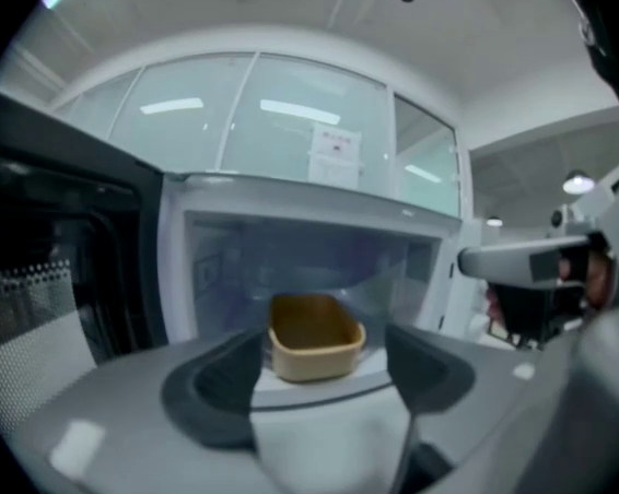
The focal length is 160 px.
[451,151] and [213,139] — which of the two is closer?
[213,139]

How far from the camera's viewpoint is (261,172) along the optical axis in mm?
863

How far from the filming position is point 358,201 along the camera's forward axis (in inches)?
5.53

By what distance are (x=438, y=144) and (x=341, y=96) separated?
1052mm

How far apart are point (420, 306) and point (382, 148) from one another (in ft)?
3.784

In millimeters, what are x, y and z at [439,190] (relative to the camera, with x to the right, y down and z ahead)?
(1166, -521, 1198)

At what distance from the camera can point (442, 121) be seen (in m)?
1.123

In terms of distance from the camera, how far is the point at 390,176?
97.6 centimetres

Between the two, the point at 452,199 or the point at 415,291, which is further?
the point at 452,199

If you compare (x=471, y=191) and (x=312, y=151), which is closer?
(x=312, y=151)

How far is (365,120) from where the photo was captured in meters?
0.946

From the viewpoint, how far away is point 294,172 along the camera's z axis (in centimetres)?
89.4

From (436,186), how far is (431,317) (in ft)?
5.059

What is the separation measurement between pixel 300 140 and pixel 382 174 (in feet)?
1.873

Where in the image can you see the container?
(315,339)

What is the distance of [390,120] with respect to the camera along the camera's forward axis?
965 mm

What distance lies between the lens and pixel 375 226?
0.147 metres

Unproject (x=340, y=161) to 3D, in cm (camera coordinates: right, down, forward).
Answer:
(18.4, -52.7, 92.9)
